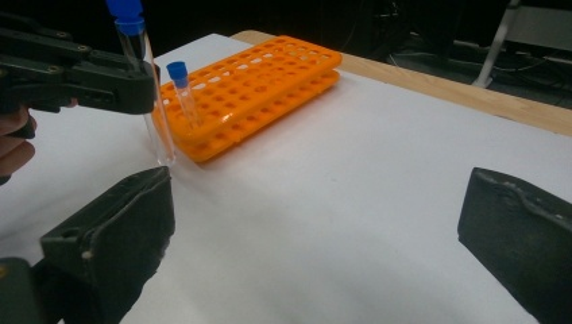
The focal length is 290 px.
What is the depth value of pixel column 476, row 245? About 7.7 centimetres
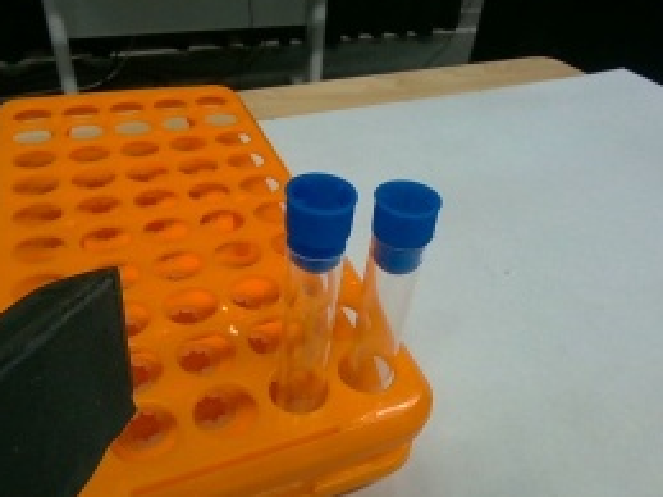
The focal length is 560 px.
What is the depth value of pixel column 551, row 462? About 20.7 centimetres
